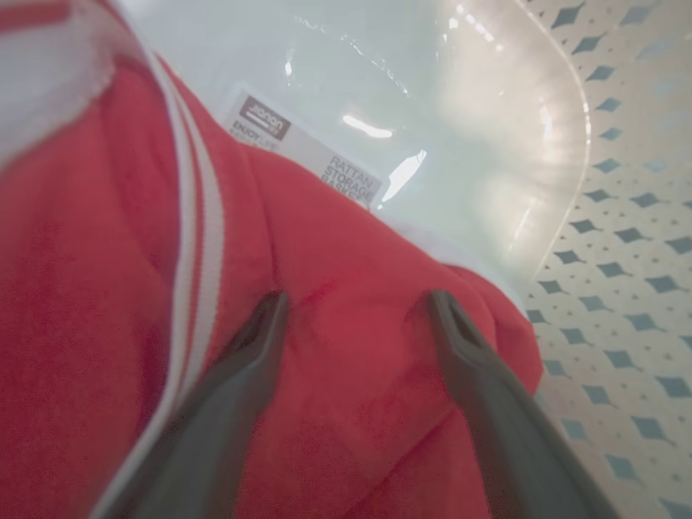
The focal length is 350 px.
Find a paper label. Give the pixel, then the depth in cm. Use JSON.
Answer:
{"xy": [308, 151], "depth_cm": 15.2}

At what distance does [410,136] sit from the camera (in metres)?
0.15

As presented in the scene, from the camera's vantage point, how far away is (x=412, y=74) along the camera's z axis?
14.7cm

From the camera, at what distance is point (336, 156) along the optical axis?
0.15 m

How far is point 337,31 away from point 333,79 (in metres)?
0.02

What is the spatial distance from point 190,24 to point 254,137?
0.05 m

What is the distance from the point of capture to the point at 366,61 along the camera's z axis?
5.77 inches

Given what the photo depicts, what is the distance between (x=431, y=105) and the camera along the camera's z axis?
0.15m

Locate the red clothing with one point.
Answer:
[47,324]

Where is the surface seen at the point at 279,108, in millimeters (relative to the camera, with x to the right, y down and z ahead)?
(-27, -62, 149)

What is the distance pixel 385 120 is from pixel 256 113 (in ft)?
0.17

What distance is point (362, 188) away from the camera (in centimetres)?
15.5

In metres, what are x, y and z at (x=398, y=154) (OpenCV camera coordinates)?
(0.024, -0.046, 0.156)

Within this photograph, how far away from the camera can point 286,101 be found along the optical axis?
14.9 centimetres

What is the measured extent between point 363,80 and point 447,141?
1.71 inches

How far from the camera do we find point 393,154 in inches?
6.14
